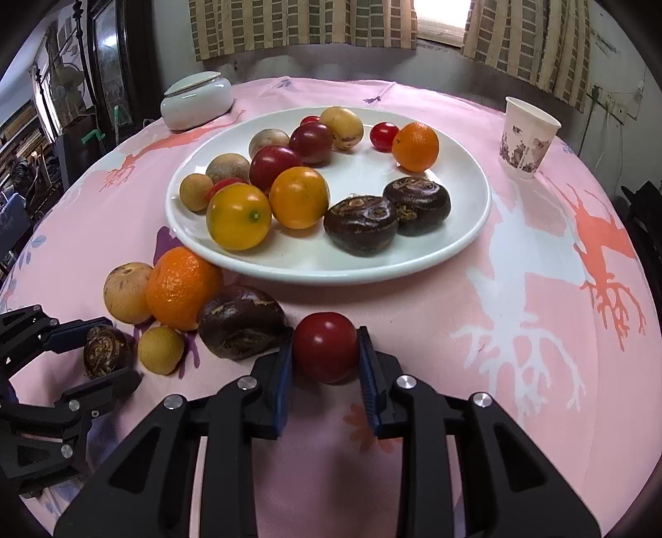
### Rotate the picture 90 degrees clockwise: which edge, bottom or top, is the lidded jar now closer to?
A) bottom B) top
B

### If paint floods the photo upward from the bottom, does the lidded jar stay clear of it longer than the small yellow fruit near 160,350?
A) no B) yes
B

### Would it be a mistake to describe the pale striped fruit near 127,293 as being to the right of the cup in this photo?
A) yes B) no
A

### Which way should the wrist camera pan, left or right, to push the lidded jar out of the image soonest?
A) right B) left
A

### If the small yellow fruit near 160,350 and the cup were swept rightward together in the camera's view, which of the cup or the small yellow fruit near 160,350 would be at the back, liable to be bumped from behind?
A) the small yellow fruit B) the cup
A

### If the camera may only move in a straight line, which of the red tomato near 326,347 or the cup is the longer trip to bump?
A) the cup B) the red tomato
A

